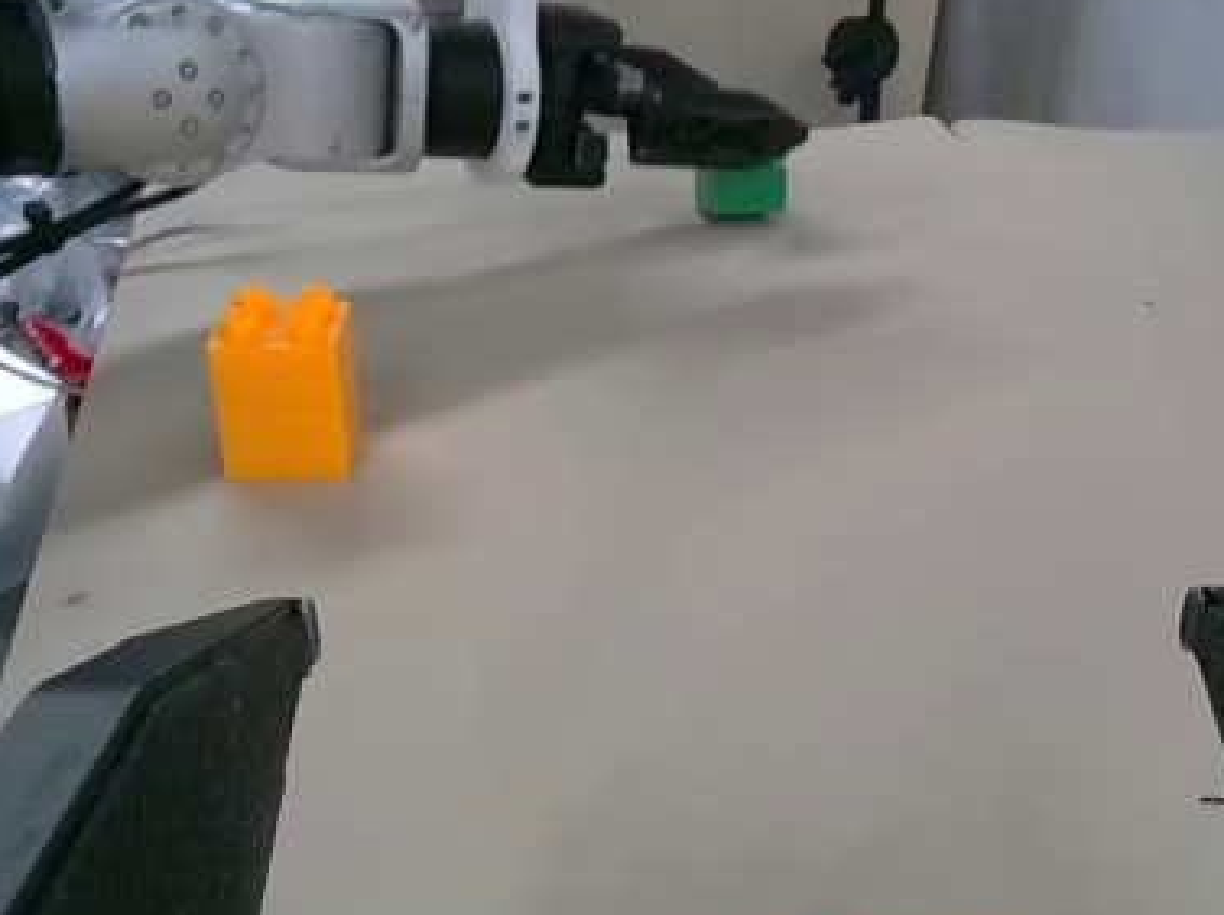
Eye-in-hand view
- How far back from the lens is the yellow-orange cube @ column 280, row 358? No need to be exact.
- From the viewpoint of this photo, the yellow-orange cube @ column 280, row 358 is 31 cm away.
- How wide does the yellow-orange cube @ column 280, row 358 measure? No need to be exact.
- The yellow-orange cube @ column 280, row 358 measures 3 cm across.
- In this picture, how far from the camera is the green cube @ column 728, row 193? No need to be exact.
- The green cube @ column 728, row 193 appears at a camera distance of 51 cm.
